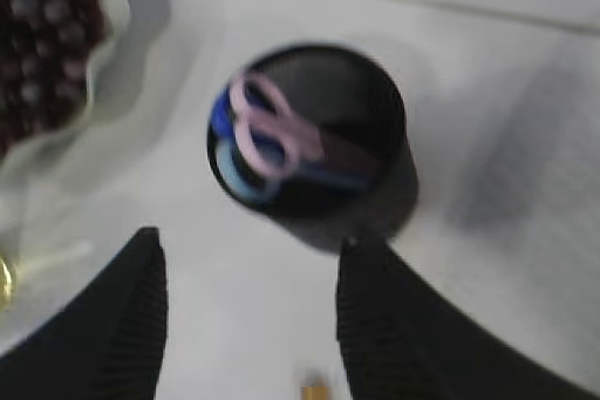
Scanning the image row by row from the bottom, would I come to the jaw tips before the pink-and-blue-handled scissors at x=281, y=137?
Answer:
yes
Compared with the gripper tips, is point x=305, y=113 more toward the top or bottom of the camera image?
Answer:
top
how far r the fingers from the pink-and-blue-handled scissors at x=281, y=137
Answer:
12.7 centimeters
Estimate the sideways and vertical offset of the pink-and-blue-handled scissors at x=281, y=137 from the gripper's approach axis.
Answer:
1.6 centimeters to the right, 3.5 centimeters down
